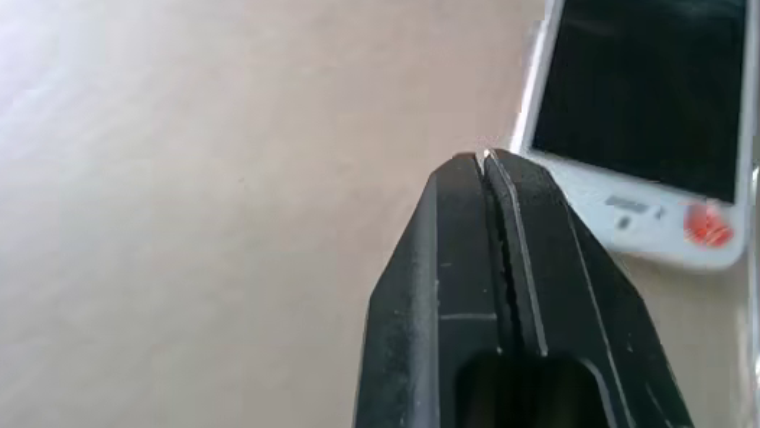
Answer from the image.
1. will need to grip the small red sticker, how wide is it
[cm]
~1.2 centimetres
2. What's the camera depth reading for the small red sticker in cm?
~13.7 centimetres
